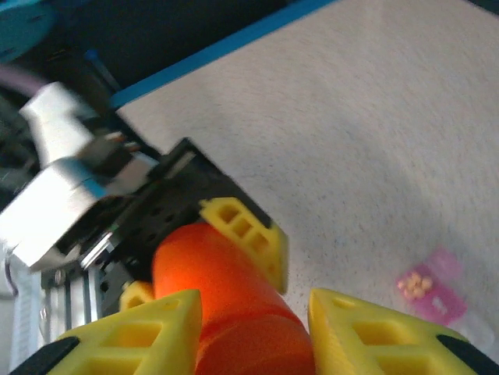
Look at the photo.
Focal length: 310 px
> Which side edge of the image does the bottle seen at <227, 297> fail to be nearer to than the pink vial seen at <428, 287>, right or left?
right
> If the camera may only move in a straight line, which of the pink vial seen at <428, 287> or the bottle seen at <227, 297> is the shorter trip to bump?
the bottle
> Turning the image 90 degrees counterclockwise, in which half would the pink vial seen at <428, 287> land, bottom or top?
top
